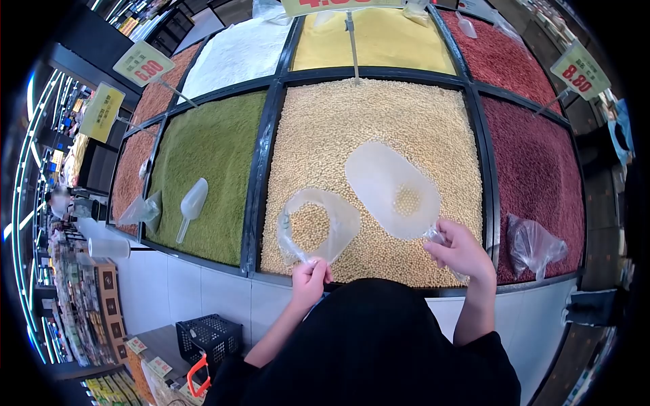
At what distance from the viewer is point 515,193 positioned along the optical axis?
514 mm

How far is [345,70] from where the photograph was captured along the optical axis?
66.6 cm

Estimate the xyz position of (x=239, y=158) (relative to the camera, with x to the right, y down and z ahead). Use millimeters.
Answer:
(-315, -198, 719)

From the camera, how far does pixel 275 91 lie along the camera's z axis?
72.1 centimetres

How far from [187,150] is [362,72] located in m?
0.755

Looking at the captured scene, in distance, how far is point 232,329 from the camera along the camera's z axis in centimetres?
130.3

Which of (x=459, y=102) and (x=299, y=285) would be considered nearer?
(x=299, y=285)

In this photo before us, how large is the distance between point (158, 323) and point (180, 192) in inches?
78.45

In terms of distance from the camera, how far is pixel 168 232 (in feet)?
2.513

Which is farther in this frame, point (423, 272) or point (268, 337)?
point (423, 272)

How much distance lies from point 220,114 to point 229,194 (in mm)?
393

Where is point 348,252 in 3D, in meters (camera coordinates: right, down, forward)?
(0.073, 0.126, 0.619)

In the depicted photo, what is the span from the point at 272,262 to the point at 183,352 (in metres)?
1.377

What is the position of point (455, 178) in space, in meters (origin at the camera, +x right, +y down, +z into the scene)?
(0.422, -0.104, 0.568)

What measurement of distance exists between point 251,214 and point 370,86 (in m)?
0.622

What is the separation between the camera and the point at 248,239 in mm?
655

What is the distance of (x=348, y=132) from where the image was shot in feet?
1.962

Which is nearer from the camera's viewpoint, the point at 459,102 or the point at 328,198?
the point at 328,198

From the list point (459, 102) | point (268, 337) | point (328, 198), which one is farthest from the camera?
point (459, 102)

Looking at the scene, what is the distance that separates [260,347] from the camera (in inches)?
14.48

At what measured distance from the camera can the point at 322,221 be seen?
23.25 inches

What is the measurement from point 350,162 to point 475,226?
0.479 m

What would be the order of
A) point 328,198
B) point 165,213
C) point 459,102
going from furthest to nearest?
point 165,213
point 459,102
point 328,198
